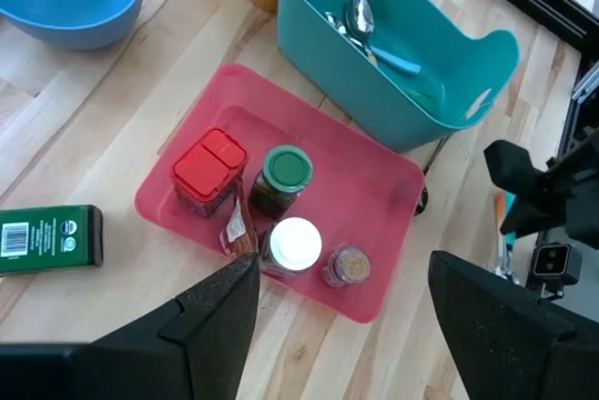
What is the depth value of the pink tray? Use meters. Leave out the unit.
0.448
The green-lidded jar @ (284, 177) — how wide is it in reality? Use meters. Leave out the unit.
0.039
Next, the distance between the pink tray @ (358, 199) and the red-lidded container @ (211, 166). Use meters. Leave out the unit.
0.196
